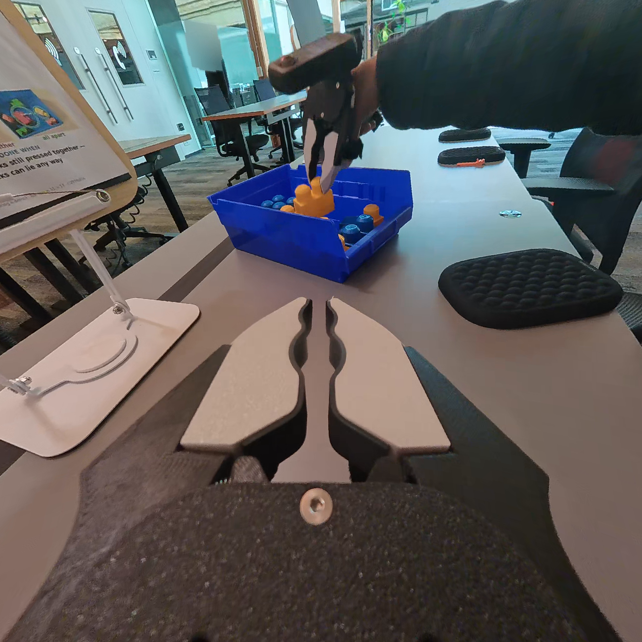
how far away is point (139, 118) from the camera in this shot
451 cm
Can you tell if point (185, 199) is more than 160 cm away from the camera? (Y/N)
Y
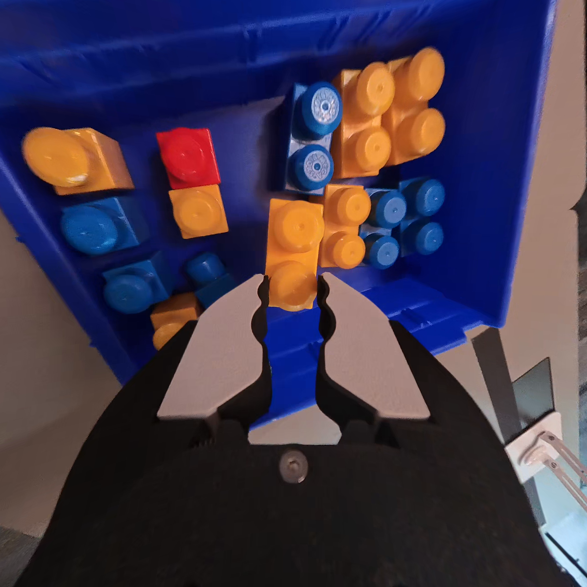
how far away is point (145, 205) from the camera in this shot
19 cm
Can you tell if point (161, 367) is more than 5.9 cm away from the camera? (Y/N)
Y
